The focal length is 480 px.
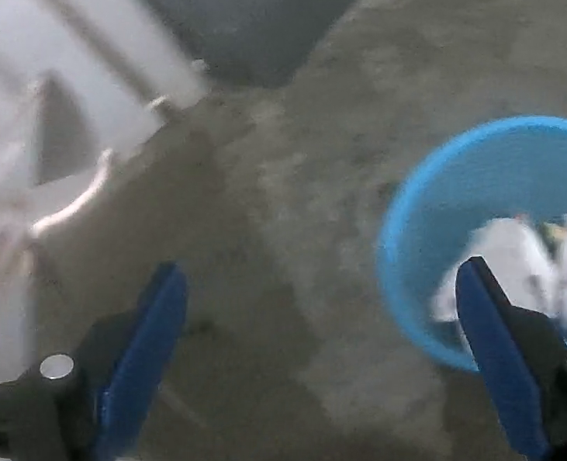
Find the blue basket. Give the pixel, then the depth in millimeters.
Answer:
(517, 147), 437 millimeters

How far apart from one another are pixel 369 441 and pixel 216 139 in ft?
2.54

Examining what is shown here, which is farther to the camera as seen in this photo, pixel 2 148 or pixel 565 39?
pixel 565 39

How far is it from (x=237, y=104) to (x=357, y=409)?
79.2 cm

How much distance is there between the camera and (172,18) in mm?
1052

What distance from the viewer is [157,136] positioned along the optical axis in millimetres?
1287

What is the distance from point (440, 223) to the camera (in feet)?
1.56

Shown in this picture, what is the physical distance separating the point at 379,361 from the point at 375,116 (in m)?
0.45

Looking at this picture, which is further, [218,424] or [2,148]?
[218,424]

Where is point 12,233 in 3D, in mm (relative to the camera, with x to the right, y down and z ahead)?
(-210, 10, 330)

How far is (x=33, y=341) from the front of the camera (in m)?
0.25

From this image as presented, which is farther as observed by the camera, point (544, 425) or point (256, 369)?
point (256, 369)

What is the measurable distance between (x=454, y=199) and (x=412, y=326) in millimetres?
157

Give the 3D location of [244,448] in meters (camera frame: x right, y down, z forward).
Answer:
(-0.062, 0.327, 0.665)

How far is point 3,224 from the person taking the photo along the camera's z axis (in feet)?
1.14

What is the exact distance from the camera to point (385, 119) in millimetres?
833

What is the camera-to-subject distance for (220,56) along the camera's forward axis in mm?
1069

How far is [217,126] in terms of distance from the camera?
3.735ft
